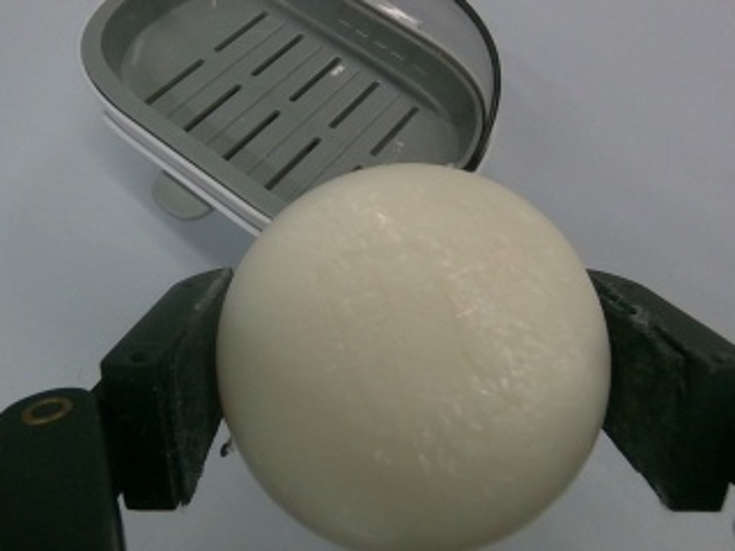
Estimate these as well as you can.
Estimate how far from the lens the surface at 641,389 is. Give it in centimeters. roughly 7.7 centimetres
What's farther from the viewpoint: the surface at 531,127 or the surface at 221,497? the surface at 531,127
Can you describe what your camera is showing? Two dark gripper fingers hold a round, cream-white object in front of a grey, slotted oval dish with a clear lid on a pale surface.
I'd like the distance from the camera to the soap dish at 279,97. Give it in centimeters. roughly 16.2 centimetres
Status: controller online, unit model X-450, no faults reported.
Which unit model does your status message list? X-450
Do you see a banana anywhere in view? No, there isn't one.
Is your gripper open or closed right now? My gripper is closed around a round, off-white object.
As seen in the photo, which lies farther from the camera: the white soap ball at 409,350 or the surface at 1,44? the surface at 1,44
